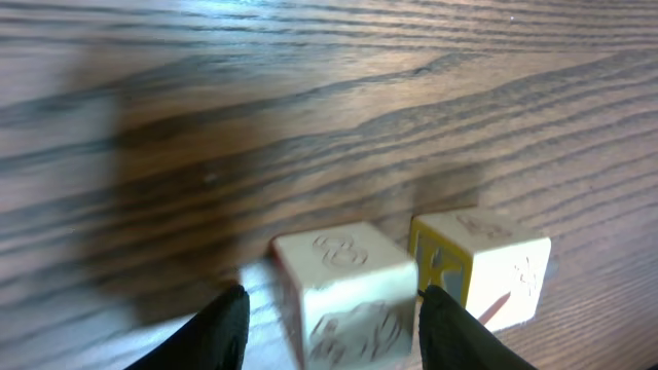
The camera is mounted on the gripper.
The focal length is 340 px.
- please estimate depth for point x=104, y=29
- 71 millimetres
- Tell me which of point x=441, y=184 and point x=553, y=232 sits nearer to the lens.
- point x=441, y=184
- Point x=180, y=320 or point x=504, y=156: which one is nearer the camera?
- point x=180, y=320
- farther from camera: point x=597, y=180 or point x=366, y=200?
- point x=597, y=180
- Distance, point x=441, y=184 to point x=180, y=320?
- 94 millimetres
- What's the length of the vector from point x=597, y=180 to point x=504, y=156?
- 61 millimetres
